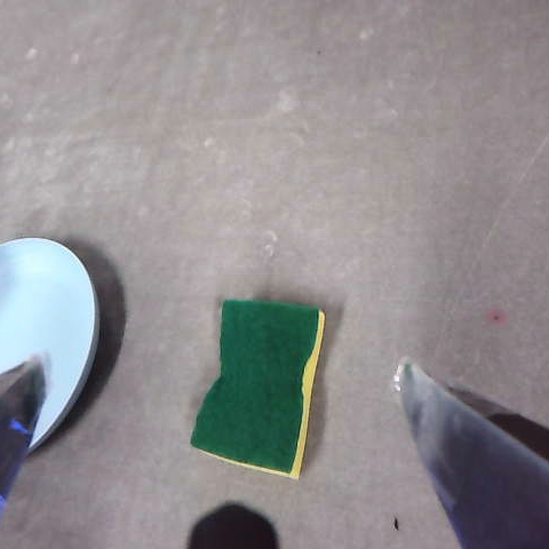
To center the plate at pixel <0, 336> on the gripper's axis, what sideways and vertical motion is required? left by 19.6 cm, then down by 14.4 cm
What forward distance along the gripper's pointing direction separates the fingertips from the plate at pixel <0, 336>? 28.9 cm
